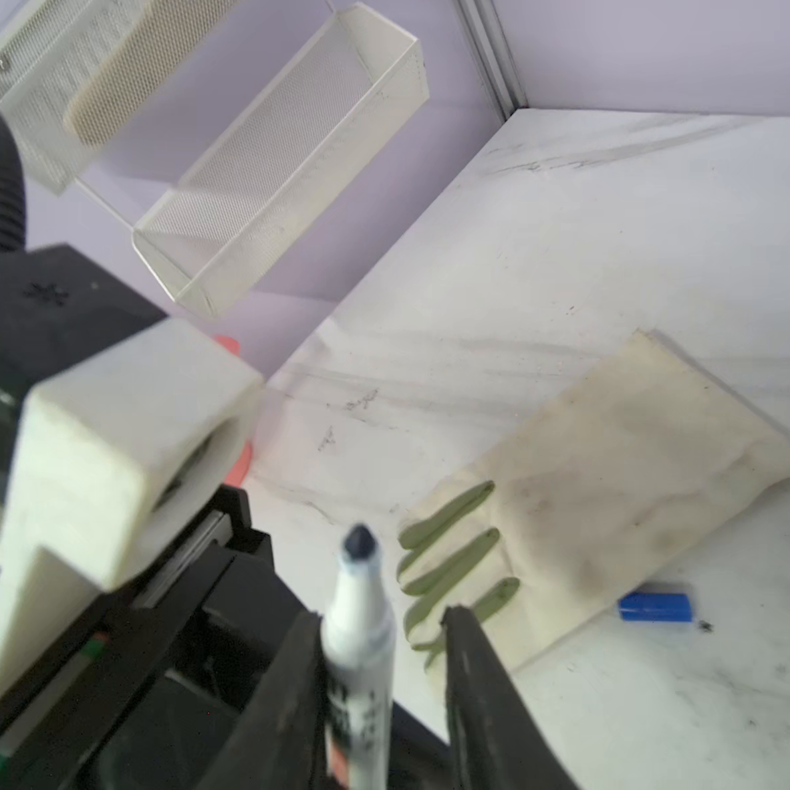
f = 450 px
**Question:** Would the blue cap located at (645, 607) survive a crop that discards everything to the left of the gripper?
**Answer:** yes

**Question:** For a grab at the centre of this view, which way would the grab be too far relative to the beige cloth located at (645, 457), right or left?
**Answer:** left

